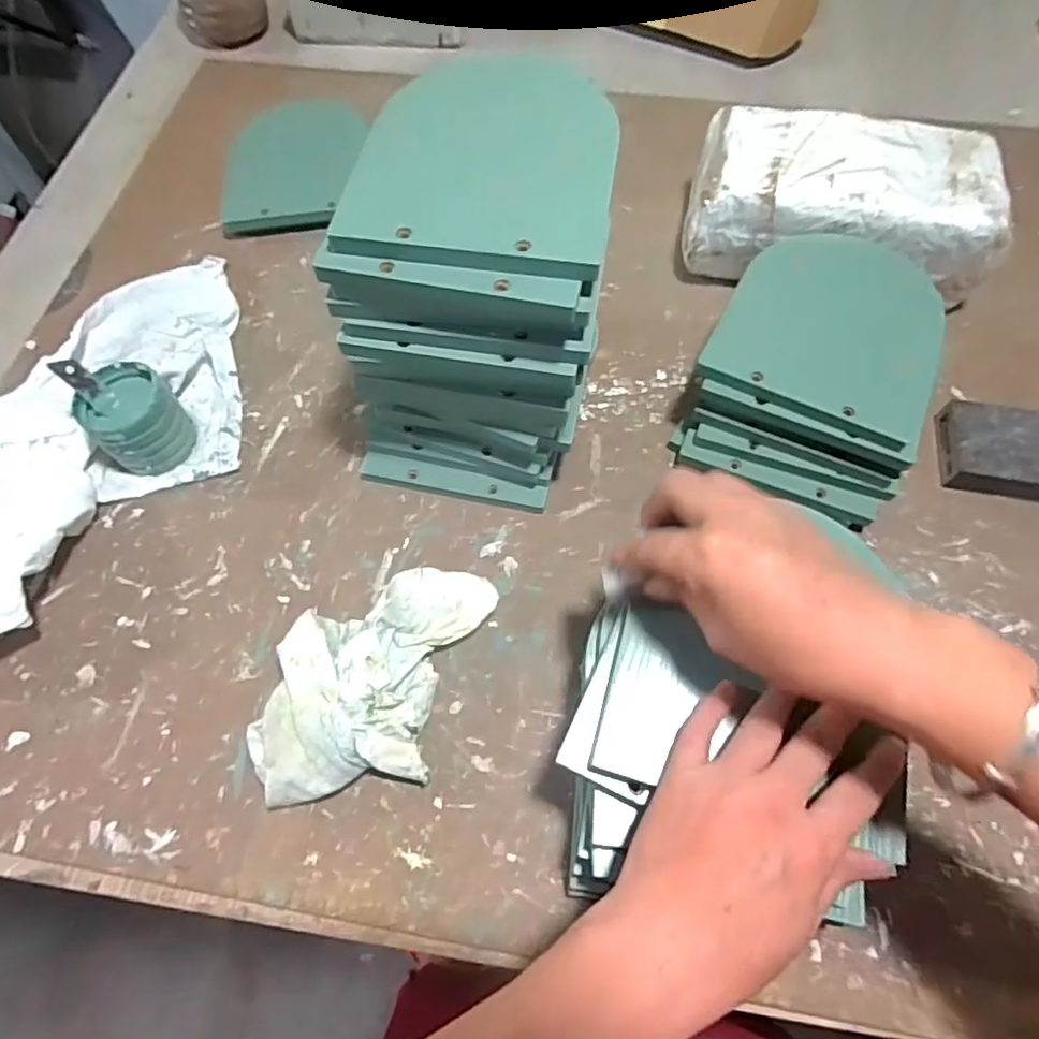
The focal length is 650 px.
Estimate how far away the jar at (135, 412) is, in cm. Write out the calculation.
Edges: (99, 369), (170, 471)
Physical size: about 9.7 cm
Size in the image = sqrt((170 - 99)^2 + (471 - 369)^2) = 124 px
Depth = focal length * physical size / size in the image = 650 * 9.7 / 124 = 50.8 cm
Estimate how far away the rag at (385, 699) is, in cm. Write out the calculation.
Edges: (265, 804), (494, 587)
Physical size: about 21.0 cm
Size in the image = sqrt((494 - 265)^2 + (804 - 587)^2) = 315 px
Depth = focal length * physical size / size in the image = 650 * 21.0 / 315 = 43.3 cm
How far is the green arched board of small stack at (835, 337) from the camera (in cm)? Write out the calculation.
Edges: (739, 282), (934, 390)
Physical size: about 16.6 cm
Size in the image = sqrt((934 - 739)^2 + (390 - 282)^2) = 223 px
Depth = focal length * physical size / size in the image = 650 * 16.6 / 223 = 48.4 cm
